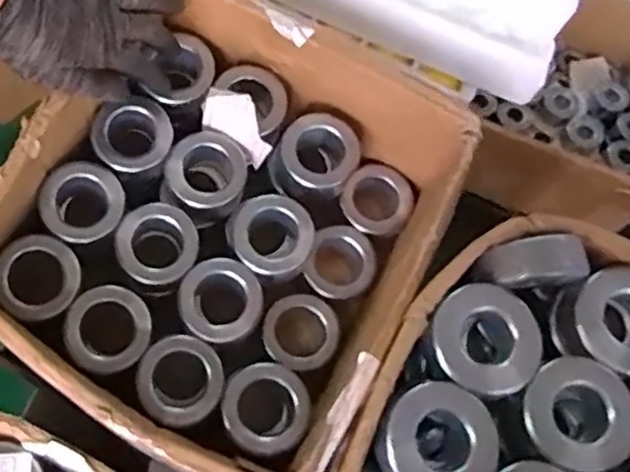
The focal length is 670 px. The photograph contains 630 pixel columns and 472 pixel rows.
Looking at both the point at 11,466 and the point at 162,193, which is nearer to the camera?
the point at 11,466

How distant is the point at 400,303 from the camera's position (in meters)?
0.50

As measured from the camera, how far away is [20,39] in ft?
1.49

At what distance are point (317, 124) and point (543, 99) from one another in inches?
26.22

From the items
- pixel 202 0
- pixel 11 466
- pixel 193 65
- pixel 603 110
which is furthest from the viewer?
pixel 603 110

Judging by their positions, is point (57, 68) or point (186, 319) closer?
point (57, 68)

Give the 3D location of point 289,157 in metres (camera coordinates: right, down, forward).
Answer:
(-0.024, -0.070, 0.590)

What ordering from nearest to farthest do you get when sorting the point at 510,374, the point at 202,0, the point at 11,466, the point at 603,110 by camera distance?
the point at 11,466, the point at 510,374, the point at 202,0, the point at 603,110

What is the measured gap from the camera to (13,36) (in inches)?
17.63

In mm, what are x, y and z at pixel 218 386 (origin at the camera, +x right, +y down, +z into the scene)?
(-77, 118, 523)

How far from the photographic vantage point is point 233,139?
0.58 meters

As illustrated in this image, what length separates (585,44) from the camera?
1231 millimetres

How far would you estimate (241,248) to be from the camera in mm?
554

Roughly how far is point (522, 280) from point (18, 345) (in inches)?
14.64

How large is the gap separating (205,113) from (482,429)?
334 millimetres

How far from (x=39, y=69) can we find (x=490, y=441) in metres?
0.42

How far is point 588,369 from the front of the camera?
514mm

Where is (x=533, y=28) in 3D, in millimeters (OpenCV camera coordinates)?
(203, -198, 664)

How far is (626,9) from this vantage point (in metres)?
1.16

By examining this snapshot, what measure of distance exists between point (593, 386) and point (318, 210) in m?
0.26

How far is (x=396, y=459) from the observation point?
0.47 meters

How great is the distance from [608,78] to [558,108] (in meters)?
0.12
